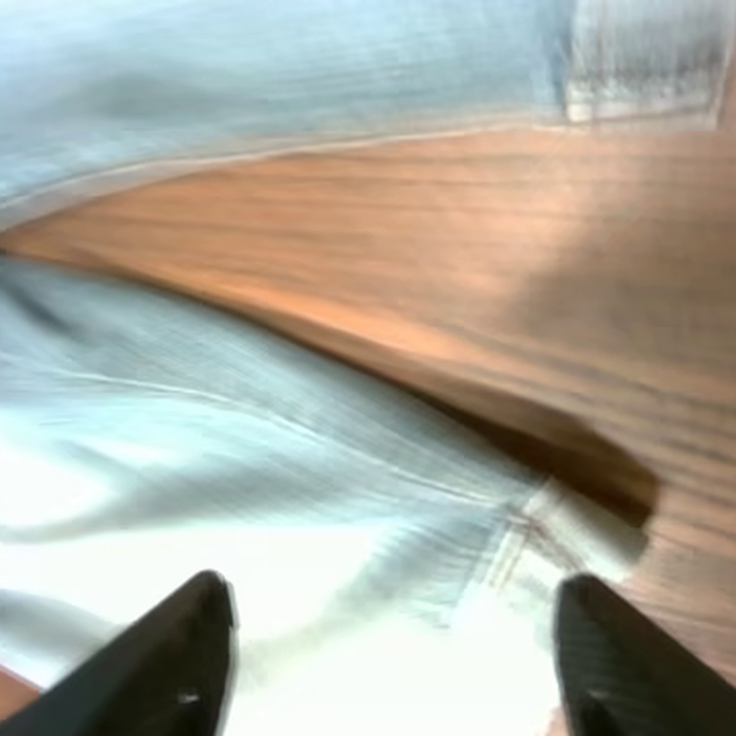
the denim horizontal offset from tool tip (centimetres; use signs: + is right): -16.3
fingertip approach offset of the denim (centimetres): 19.0
